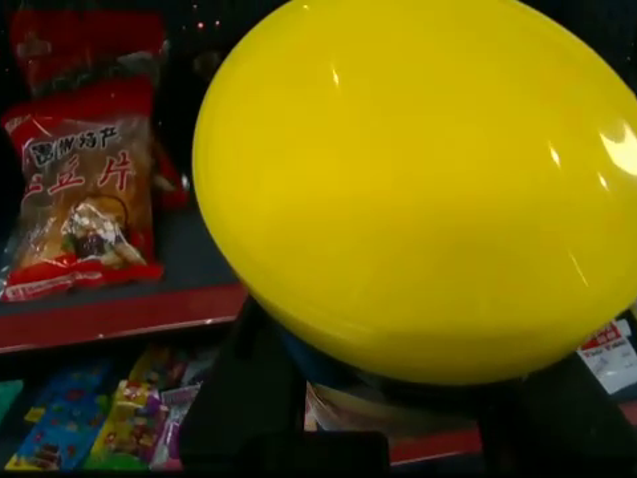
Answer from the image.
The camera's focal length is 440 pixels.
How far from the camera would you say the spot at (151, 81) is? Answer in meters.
0.561 m
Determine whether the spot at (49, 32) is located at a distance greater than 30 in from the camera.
nope
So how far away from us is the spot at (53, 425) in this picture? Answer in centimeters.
78.1 cm
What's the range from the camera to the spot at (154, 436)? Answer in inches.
29.4 in
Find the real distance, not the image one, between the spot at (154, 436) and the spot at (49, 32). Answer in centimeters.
62.3 cm
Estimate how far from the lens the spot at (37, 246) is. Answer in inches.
18.9 in
